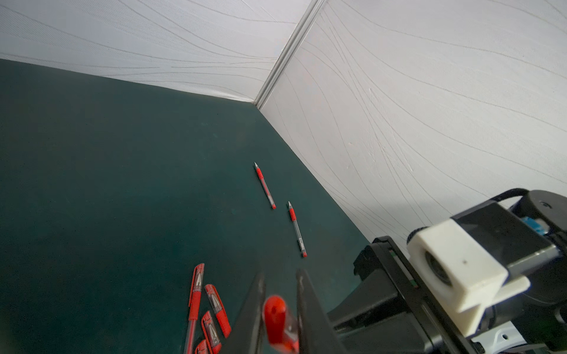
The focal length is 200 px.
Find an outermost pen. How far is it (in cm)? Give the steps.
Location: (292, 213)
Edge pixels: (289, 201), (304, 257)
Span in the image = √((304 - 289)² + (257 - 201)²) = 58 px
Real span ≈ 12.9 cm
Depth = focal length × real span / span in the image = 200 × 12.9 / 58 = 44.5 cm
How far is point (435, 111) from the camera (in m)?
0.52
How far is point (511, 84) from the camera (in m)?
0.44
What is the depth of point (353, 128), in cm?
65.0
